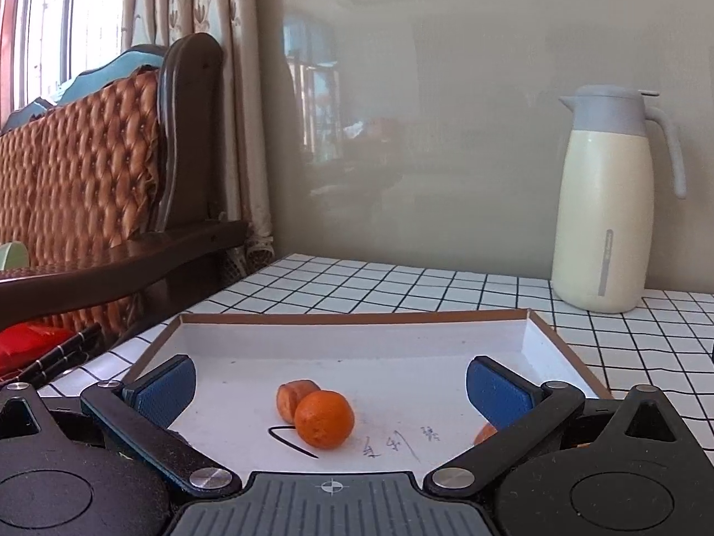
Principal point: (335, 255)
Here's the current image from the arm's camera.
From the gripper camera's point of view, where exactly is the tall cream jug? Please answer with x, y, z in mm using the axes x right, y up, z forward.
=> 313, 79, 392
